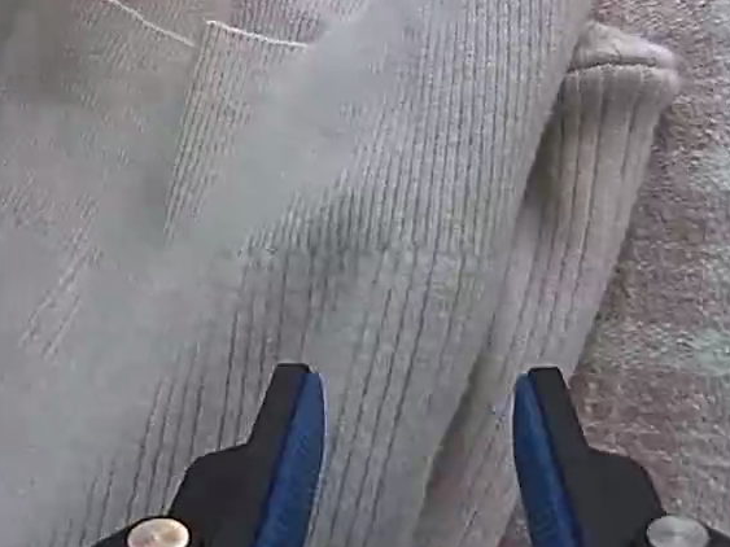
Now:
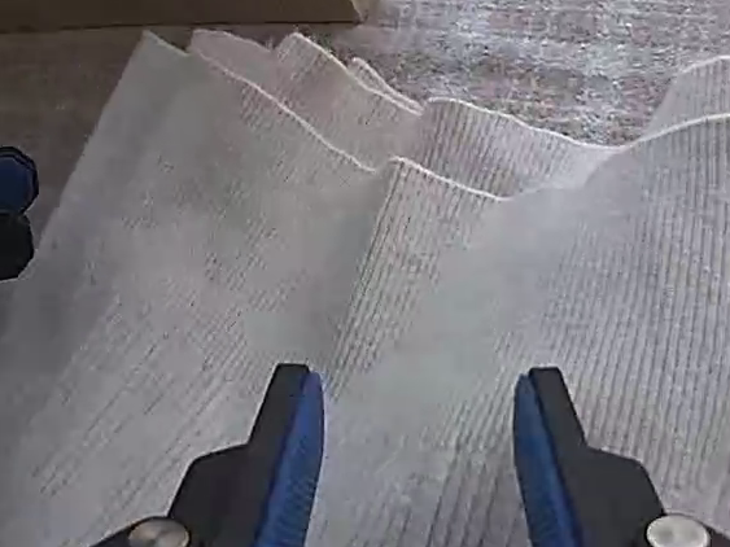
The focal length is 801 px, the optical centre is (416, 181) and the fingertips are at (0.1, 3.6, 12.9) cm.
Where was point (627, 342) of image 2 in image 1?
[397, 132]
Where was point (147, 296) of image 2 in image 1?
[5, 196]
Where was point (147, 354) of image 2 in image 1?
[11, 245]
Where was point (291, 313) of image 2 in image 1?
[129, 182]
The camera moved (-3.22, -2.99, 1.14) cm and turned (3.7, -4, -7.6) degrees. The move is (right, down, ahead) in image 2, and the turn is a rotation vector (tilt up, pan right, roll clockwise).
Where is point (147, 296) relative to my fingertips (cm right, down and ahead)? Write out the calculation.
In image 1: (5, 196)
Lens distortion: too large to triangulate
Depth by eye ~ 23.1 cm
Right of the camera ~ -8.2 cm
Down from the camera ~ 3.5 cm
From the fingertips = (right, down, depth) - fingertips = (-8.2, 3.5, 23.1) - (0.1, 3.6, 12.9) = (-8.3, -0.1, 10.2) cm
Would closing now pinch that exact spot? no
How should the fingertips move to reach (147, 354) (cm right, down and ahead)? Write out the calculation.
In image 1: (11, 245)
Lens distortion: too large to triangulate
Depth by eye ~ 22.1 cm
Right of the camera ~ -7.9 cm
Down from the camera ~ 5.1 cm
From the fingertips = (right, down, depth) - fingertips = (-7.9, 5.1, 22.1) - (0.1, 3.6, 12.9) = (-8.0, 1.5, 9.2) cm
Would closing now pinch that exact spot? no
